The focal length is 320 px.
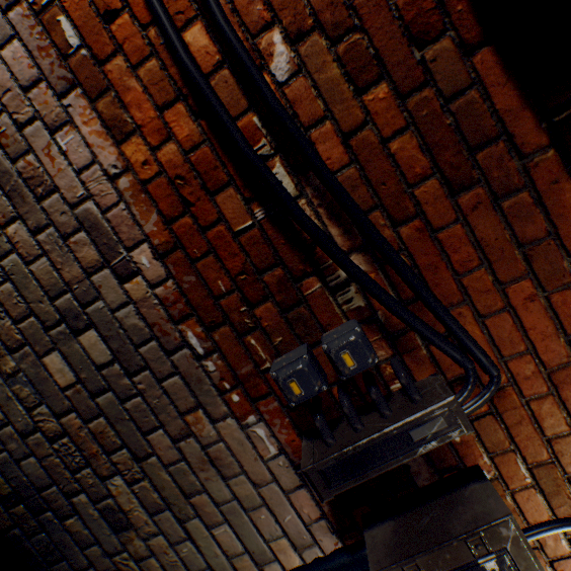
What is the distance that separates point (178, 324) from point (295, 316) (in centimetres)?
43

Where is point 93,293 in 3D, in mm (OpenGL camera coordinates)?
(-709, -25, -1220)

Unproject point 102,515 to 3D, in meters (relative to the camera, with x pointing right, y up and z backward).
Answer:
(-0.76, -0.96, -1.41)

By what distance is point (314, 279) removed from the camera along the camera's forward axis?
1.10 metres

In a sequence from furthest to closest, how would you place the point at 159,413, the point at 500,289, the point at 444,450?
the point at 159,413
the point at 444,450
the point at 500,289

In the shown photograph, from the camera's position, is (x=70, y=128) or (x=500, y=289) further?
(x=70, y=128)

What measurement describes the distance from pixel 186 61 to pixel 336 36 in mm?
439

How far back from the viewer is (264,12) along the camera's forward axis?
0.93 m

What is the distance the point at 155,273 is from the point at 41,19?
90 cm

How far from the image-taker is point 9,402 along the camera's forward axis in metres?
1.35

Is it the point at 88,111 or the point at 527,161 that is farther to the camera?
the point at 88,111

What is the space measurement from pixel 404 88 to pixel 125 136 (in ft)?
2.96

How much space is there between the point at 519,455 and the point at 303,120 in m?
1.33

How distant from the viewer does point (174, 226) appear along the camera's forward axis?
1.13m

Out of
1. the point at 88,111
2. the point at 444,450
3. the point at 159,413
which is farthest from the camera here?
the point at 159,413

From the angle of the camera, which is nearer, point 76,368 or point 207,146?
point 207,146

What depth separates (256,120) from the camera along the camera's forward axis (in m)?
1.01

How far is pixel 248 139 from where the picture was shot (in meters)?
1.03

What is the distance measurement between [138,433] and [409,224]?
1.28 meters

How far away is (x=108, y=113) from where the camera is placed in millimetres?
1078

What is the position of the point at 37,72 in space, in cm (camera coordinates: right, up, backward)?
(-83, 72, -108)

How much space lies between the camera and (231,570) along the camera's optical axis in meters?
1.40

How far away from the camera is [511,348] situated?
3.36 ft
